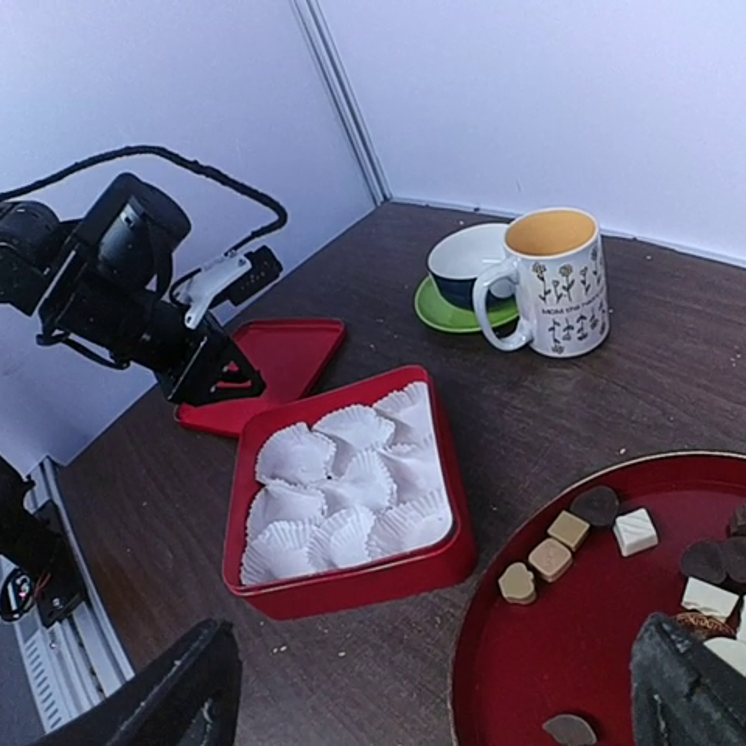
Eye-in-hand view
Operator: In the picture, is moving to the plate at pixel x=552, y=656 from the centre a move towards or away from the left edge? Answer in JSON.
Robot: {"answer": "away from"}
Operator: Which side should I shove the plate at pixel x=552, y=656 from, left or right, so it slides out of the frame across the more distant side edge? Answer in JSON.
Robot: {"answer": "right"}
